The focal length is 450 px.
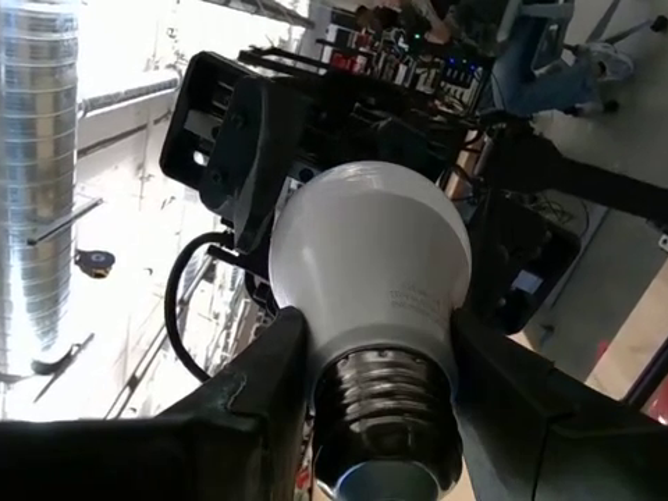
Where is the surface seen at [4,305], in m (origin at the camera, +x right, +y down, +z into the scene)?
(-1.884, 0.315, 2.577)

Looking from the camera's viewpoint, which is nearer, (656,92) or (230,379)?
(230,379)

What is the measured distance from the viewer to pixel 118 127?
3.871m

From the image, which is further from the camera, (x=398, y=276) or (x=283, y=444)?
(x=398, y=276)

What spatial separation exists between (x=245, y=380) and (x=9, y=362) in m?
3.380

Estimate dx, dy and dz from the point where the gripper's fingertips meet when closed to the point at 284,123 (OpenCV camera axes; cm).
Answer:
(-2.9, -6.5, 4.9)

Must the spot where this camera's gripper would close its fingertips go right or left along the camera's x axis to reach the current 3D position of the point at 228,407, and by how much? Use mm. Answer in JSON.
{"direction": "left", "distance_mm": 26}

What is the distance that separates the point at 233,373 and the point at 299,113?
11.1 cm

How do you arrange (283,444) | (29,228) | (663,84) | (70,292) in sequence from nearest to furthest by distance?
(283,444)
(663,84)
(29,228)
(70,292)

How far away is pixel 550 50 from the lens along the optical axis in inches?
86.21

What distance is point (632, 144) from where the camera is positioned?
2104 mm

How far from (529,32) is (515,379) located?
242.9 centimetres

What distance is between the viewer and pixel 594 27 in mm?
2540

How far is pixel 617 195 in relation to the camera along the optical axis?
533mm

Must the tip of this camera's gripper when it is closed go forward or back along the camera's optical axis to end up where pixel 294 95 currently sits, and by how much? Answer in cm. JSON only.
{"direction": "forward", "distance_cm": 5.2}

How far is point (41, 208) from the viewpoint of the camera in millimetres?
2446

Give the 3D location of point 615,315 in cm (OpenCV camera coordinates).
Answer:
(122.8, 28.2, 192.7)

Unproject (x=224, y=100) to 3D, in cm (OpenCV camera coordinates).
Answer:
(-4.6, -6.3, 18.9)

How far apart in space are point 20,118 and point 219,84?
2.558 m

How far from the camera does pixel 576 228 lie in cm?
236.2

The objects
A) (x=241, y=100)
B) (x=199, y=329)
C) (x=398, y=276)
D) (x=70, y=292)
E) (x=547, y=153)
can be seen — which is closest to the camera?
(x=398, y=276)

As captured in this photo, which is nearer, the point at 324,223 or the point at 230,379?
the point at 230,379

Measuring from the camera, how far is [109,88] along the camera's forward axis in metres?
3.248

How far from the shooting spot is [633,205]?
53.5 centimetres

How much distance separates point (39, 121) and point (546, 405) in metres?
2.740

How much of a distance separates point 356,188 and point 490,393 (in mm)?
59

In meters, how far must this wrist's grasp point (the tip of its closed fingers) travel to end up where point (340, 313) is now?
0.021
